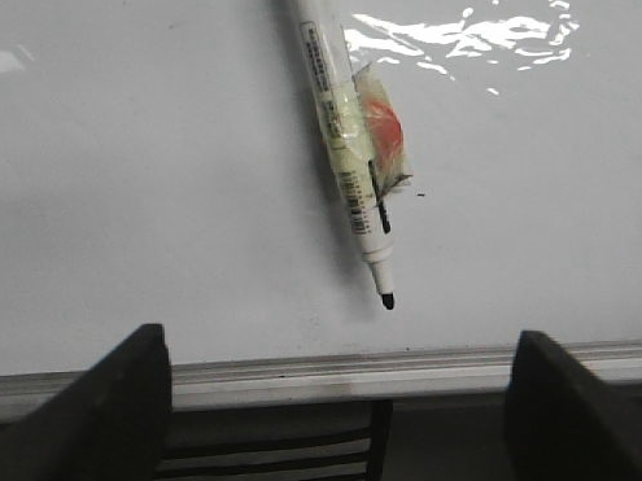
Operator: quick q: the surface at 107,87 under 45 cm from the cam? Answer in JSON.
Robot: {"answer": true}
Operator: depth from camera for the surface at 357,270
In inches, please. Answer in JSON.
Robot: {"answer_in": 10.3}
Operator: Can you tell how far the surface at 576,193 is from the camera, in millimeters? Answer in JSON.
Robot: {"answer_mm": 254}
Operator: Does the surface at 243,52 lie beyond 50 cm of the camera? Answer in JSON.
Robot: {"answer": false}
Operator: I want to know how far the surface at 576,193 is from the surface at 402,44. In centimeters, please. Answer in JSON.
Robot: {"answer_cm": 9.3}
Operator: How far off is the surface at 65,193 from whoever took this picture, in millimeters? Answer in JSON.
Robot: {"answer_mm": 243}
